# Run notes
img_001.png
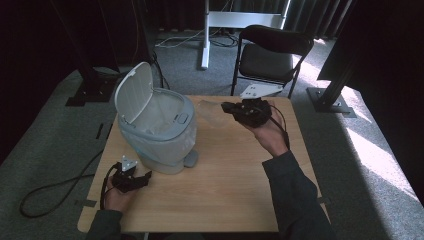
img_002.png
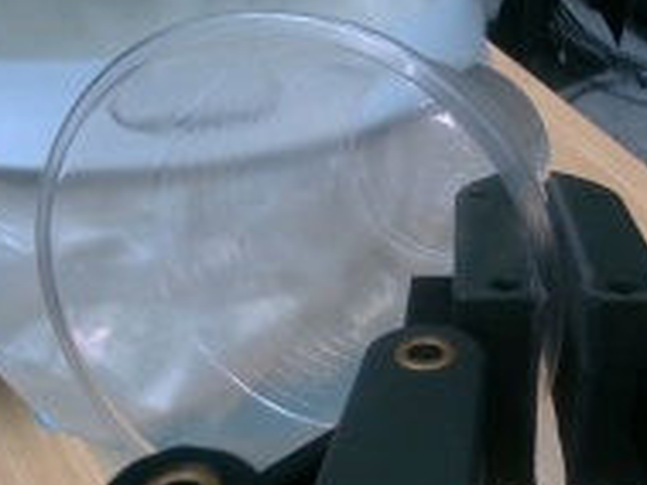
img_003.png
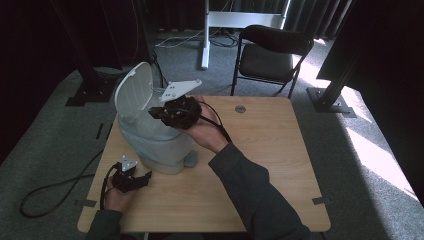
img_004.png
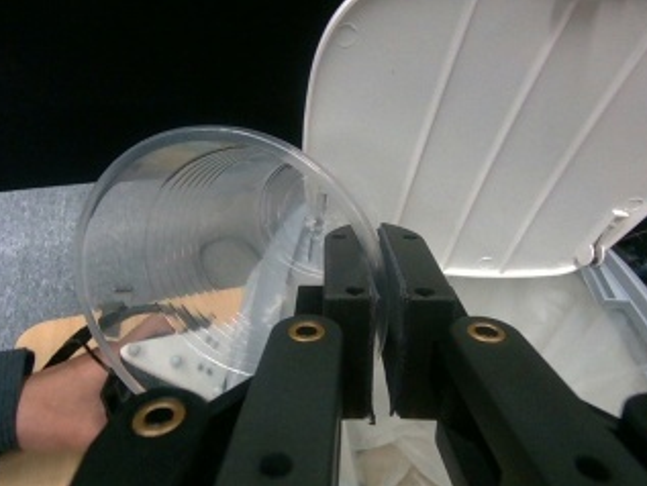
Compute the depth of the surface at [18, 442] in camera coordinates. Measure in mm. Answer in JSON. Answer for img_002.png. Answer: {"result_mm": 416}
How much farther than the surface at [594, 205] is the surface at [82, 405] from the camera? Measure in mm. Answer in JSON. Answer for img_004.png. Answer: {"result_mm": 107}
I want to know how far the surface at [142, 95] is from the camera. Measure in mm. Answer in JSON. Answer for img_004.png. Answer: {"result_mm": 1077}
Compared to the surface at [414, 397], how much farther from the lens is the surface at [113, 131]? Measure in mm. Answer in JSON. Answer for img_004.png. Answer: {"result_mm": 1049}
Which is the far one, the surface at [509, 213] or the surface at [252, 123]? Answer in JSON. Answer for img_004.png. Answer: {"result": "surface at [252, 123]"}
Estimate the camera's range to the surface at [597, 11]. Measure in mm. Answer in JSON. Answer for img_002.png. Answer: {"result_mm": 1572}
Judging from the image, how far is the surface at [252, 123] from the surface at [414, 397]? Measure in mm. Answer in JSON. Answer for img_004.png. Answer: {"result_mm": 1212}
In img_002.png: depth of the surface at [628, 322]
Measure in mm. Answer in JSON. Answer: {"result_mm": 74}
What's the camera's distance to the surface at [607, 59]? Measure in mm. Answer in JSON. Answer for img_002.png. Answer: {"result_mm": 1575}
